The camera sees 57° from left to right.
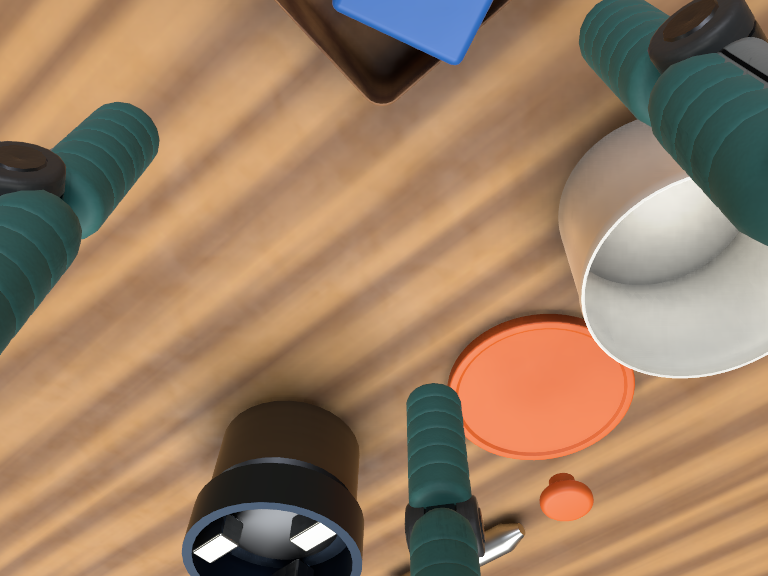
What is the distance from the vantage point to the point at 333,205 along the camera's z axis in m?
0.405

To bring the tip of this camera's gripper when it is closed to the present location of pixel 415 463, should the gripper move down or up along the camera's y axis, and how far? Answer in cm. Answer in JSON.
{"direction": "down", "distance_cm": 6.1}

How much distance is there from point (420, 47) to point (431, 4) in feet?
0.058

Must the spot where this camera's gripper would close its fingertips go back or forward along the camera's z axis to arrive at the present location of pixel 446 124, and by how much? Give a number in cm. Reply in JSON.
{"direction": "forward", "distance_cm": 21.0}

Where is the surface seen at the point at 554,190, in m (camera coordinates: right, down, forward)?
(0.096, -0.055, 0.397)

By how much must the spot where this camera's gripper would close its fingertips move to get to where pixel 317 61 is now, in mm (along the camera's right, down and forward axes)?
(-35, -100, 193)

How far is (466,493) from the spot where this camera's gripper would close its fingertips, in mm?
69

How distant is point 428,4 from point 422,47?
17 mm

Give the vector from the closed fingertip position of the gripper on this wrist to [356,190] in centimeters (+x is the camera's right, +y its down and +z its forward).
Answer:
(-1.7, -4.0, 23.3)

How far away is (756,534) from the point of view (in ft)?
1.838

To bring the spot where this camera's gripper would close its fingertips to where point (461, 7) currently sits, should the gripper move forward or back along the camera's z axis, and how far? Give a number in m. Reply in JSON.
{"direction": "forward", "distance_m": 0.118}

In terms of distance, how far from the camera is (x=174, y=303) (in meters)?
0.445

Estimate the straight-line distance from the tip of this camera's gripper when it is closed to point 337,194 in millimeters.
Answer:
239

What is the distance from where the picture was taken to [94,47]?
35.7 cm

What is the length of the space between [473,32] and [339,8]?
2.20 inches

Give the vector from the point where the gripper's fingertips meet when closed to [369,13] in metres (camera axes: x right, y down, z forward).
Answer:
(-0.007, -0.096, 0.120)

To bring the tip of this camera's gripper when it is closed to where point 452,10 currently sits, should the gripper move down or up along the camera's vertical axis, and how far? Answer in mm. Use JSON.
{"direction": "up", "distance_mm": 97}

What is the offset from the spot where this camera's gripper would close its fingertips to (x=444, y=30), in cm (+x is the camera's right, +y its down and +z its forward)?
(2.4, -9.0, 12.3)

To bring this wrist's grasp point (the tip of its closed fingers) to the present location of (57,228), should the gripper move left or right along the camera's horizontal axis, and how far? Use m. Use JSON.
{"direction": "left", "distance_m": 0.055}

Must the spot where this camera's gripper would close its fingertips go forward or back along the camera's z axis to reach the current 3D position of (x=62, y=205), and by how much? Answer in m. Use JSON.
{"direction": "back", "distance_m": 0.047}
